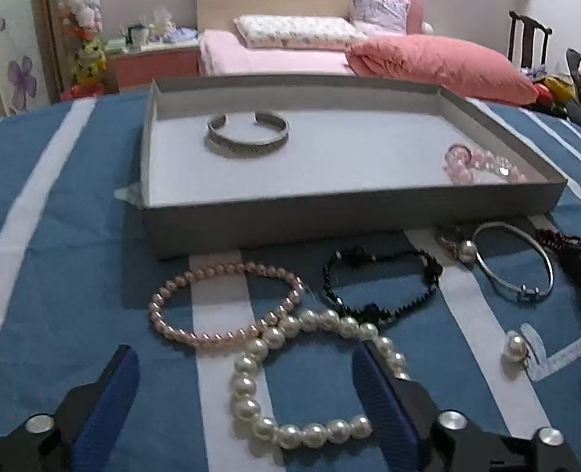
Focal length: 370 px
Query: What's the camera's distance to pixel (367, 192) (cm)? A rough figure will do. Tell me briefly.
Result: Pixel (367, 192) is at a depth of 19 centimeters.
Query: Is pixel (207, 252) nearer to the point the photo was taken from than pixel (245, 410)? (yes/no)
Result: No
Query: Hey, which is nearer the camera, pixel (469, 354) or pixel (434, 275)? Use a full sentence.
Result: In this photo, of pixel (469, 354) and pixel (434, 275), the one closer to the camera is pixel (469, 354).
Query: Range to pixel (133, 10) (cm)? A rough figure will do. Use a full sentence.
Result: From where the picture was taken, pixel (133, 10) is about 169 centimeters away.
Query: What's the z-distance of pixel (251, 60) from the camera (cm)? A rough figure will do. Use a full sentence.
Result: Seen from the camera, pixel (251, 60) lies at a depth of 147 centimeters.
